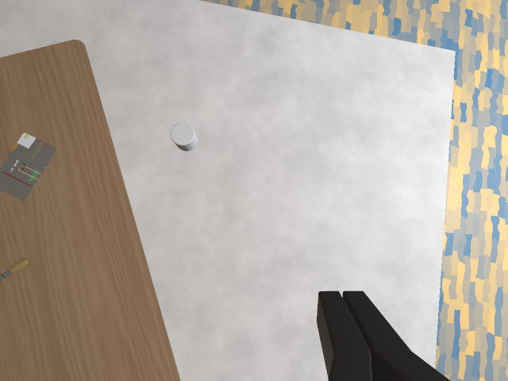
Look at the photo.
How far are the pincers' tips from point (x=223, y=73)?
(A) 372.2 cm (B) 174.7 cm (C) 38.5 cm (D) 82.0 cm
(C) 38.5 cm

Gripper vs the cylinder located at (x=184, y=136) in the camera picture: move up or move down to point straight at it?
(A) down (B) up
(B) up

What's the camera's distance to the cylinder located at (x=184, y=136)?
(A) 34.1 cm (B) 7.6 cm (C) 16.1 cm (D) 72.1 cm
(A) 34.1 cm

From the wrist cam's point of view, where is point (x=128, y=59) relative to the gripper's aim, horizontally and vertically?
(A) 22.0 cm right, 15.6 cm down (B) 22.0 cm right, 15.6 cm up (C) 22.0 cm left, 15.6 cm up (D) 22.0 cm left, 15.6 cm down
(C) 22.0 cm left, 15.6 cm up

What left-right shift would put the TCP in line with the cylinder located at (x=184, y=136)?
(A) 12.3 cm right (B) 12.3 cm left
(B) 12.3 cm left

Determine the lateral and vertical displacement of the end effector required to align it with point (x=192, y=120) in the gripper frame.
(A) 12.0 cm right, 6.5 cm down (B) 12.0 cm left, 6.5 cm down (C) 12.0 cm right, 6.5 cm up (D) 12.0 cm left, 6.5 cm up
(D) 12.0 cm left, 6.5 cm up

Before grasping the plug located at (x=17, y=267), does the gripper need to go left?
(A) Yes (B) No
(A) Yes

